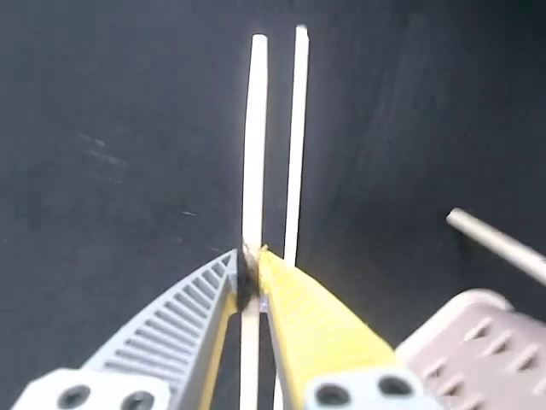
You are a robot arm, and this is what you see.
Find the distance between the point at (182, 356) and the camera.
8.5 cm
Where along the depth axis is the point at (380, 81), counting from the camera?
19.2 cm
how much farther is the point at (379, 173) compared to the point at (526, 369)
5.2 cm
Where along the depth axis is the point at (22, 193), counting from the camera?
19.7 cm
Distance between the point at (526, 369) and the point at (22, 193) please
23.5 cm
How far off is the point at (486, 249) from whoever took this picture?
19.7 cm
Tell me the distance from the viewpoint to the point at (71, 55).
19.2 cm
